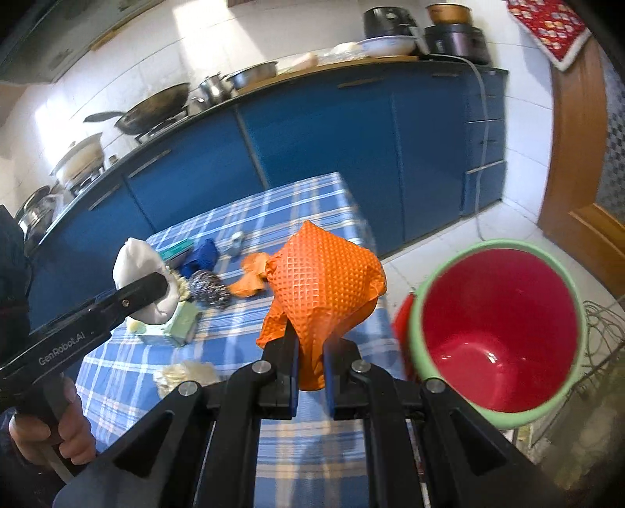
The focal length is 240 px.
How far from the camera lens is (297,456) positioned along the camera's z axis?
0.474 ft

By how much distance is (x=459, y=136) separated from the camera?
76.4 centimetres

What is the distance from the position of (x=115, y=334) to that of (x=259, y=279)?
1.057ft

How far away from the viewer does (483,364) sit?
35.0cm

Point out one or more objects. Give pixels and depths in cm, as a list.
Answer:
- bucket (496, 324): 33.6 cm
- orange textured glove (324, 285): 10.8 cm
- white cloth (136, 265): 13.6 cm

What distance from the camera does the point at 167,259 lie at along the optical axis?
318 millimetres

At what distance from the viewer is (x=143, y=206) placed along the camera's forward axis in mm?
591

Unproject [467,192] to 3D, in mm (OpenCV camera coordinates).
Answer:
(762, -321, 945)

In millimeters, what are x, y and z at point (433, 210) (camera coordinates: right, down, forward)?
(547, -214, 952)

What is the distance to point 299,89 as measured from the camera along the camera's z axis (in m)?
0.542

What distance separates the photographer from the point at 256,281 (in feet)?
0.951

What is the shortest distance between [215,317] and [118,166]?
585 millimetres

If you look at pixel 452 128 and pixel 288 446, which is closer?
pixel 288 446

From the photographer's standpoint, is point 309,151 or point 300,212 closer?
point 300,212

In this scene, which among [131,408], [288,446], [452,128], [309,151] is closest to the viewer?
[288,446]

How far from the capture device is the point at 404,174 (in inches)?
31.72

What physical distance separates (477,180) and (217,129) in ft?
3.720

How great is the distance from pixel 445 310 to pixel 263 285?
0.925ft
